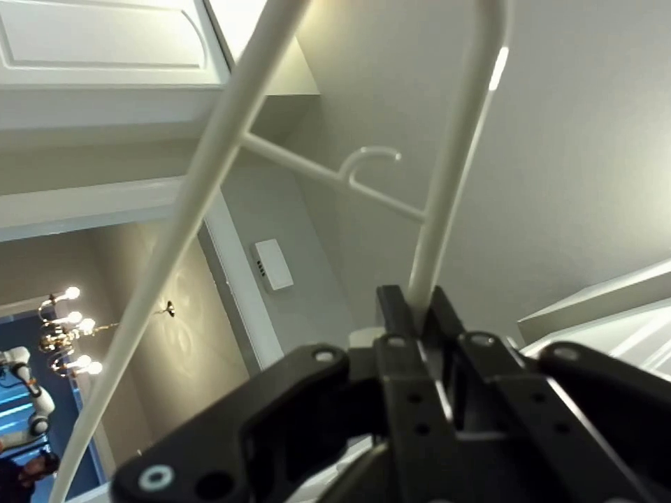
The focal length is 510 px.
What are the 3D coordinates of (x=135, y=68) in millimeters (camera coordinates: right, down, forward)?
(-652, -599, 1663)

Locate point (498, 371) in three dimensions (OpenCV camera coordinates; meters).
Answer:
(0.036, 0.026, 0.113)

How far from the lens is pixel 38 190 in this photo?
1669 mm

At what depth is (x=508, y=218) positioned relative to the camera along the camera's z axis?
151.5cm

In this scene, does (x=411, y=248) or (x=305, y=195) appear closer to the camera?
(x=411, y=248)

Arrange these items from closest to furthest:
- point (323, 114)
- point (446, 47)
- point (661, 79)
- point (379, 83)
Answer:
1. point (661, 79)
2. point (446, 47)
3. point (379, 83)
4. point (323, 114)

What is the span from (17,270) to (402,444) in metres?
4.66

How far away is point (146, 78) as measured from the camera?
167.5 centimetres

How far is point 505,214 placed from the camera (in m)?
1.52

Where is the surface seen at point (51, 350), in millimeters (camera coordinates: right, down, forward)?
(-1963, 684, 3490)

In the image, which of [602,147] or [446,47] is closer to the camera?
[602,147]

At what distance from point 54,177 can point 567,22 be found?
160.8 cm

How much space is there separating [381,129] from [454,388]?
5.862 ft

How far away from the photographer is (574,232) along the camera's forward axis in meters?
1.37

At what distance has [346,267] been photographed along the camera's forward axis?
2176 mm

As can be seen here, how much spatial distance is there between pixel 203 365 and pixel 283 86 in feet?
7.83

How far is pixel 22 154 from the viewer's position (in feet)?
5.52

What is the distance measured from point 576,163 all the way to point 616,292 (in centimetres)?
44.3

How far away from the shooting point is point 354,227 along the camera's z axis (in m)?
2.08

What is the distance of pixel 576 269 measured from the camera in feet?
4.54

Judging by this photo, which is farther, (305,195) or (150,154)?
(305,195)

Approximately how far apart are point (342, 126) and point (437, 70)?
0.51m

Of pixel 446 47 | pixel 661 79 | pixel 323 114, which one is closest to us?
pixel 661 79
